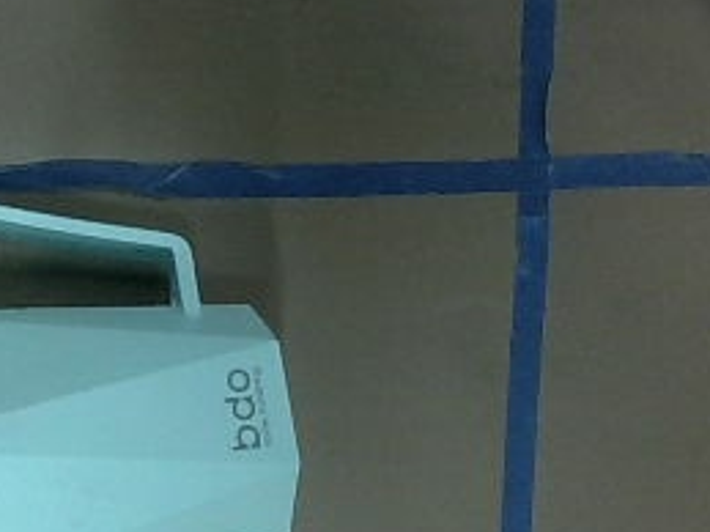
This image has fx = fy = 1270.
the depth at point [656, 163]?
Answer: Roughly 40.0 cm.
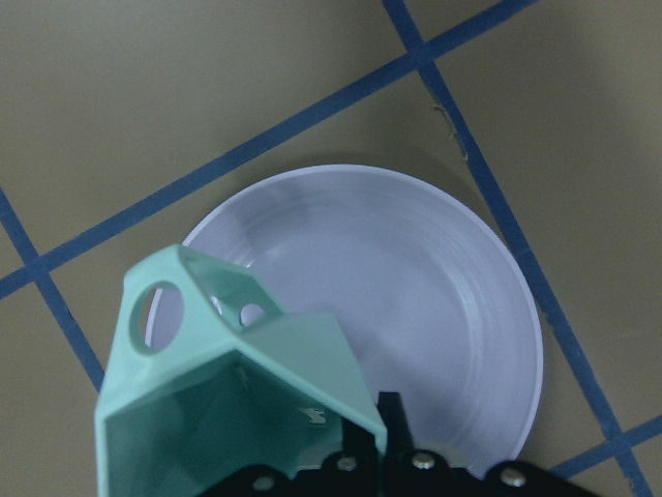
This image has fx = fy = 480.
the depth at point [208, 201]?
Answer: Roughly 26.2 cm.
